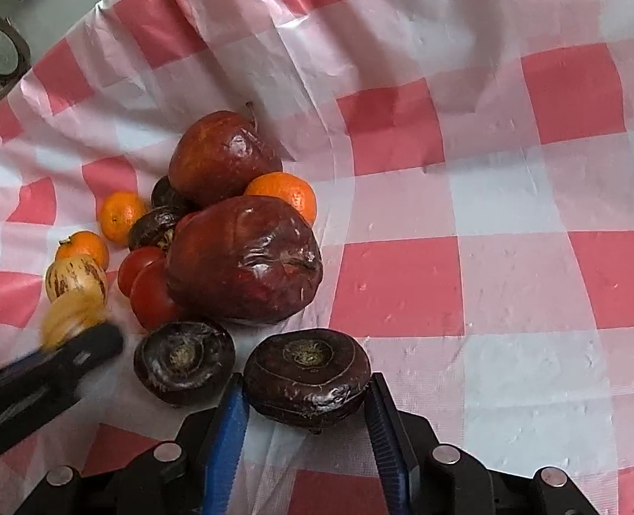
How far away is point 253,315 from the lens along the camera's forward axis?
0.450ft

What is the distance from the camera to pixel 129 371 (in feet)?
0.559

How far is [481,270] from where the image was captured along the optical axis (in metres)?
0.149

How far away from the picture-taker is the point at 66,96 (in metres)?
0.215

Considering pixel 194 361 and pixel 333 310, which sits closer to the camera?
pixel 194 361

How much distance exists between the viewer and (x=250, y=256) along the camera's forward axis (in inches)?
5.17

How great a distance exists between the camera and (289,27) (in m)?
0.164

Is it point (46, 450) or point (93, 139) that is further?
point (93, 139)

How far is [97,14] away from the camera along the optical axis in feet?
0.532

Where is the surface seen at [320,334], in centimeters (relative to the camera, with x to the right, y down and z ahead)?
(0.1, 2.6, 12.0)

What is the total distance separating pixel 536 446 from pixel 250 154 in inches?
7.34

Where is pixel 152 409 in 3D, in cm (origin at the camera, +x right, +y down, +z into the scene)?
(-7.8, 7.0, 14.9)

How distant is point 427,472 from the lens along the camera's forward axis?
0.067 metres

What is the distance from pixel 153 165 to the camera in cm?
25.4

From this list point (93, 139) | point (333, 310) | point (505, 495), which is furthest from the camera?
point (93, 139)

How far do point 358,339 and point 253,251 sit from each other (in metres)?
0.054

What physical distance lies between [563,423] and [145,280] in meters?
0.190

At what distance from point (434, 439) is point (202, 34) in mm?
214

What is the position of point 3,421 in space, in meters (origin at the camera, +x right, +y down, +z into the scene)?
(-0.096, 0.047, 0.072)

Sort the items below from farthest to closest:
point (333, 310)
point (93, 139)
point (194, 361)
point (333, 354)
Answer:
point (93, 139) → point (333, 310) → point (194, 361) → point (333, 354)

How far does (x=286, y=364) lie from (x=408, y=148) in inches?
6.02

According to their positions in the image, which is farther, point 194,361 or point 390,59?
point 390,59

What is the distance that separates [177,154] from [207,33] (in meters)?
0.074
